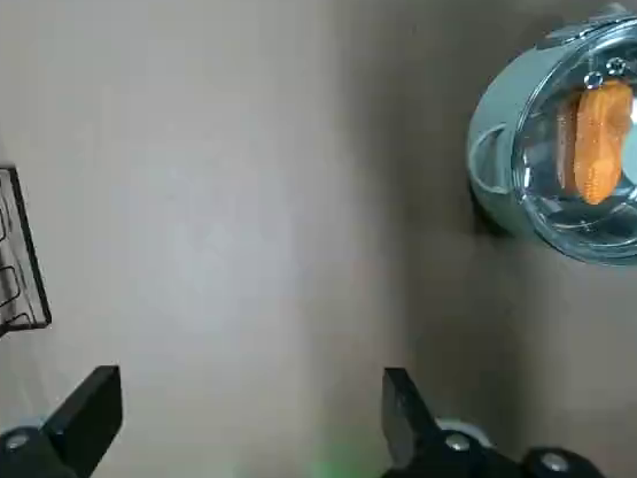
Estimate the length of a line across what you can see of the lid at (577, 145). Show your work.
Real span ≈ 20.9 cm
Edges: (577, 48), (577, 257)
Span in pixels = 257 - 48 = 209 px
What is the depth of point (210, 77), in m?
0.552
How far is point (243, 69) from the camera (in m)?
0.549
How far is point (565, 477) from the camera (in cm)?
8.4
